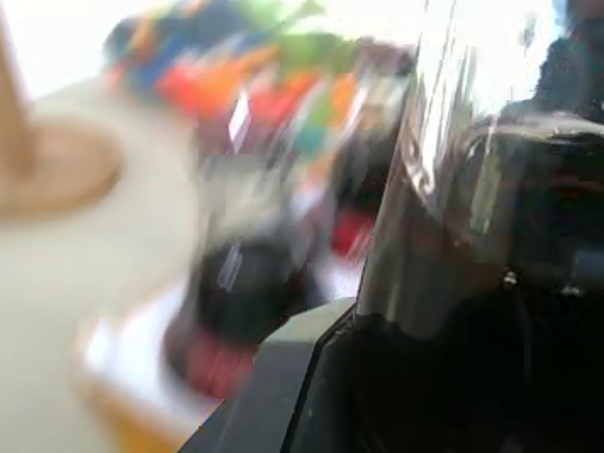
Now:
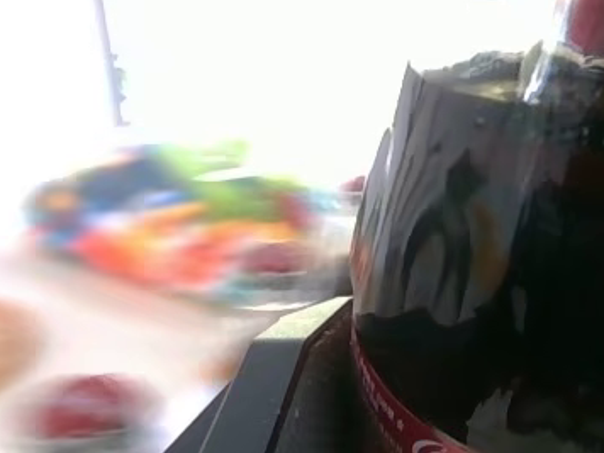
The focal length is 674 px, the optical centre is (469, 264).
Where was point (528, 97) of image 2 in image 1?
moved
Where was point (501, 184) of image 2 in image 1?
moved
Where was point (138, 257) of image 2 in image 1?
[214, 98]
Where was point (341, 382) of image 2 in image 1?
on the gripper
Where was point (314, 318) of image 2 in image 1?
on the gripper
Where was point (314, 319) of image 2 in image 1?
on the gripper
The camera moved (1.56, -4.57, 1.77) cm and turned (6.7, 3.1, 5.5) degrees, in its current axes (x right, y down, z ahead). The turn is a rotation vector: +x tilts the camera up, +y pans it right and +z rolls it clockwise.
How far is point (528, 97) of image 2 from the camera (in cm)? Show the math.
Same point in image 1: it moved, so can't triangulate
Estimated depth ~ 6.3 cm
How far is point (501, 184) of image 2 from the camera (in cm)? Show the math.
Same point in image 1: it moved, so can't triangulate
Estimated depth ~ 6.4 cm
